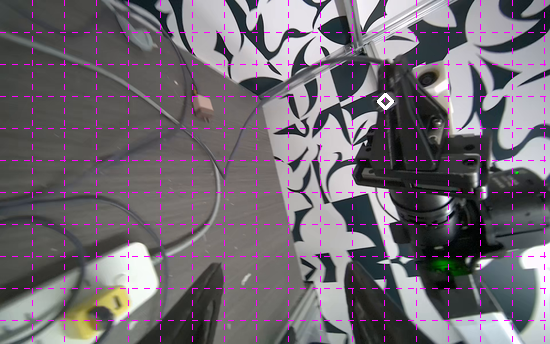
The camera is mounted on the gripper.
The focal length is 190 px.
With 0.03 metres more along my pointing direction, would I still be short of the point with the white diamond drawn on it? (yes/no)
Yes.

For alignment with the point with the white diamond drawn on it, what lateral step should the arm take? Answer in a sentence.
For the fingers to line up with the point with the white diamond drawn on it, the hand should shift 0.076 metres to the right.

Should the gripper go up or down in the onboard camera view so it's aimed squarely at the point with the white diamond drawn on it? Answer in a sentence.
The gripper, to aim squarely at the point with the white diamond drawn on it, must move in the image up.

